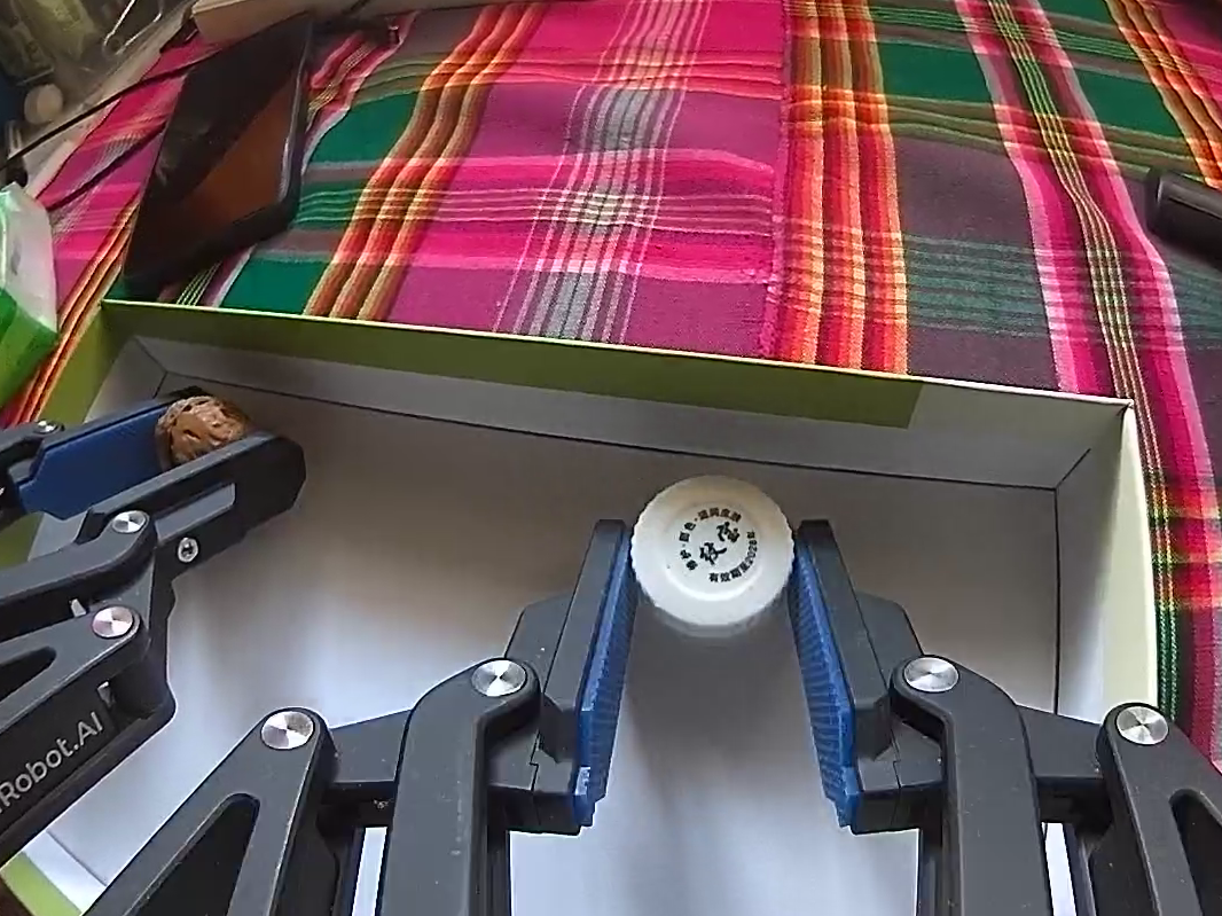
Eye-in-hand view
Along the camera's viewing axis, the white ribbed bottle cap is 4.4 in out.
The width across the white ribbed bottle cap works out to 1.0 in.
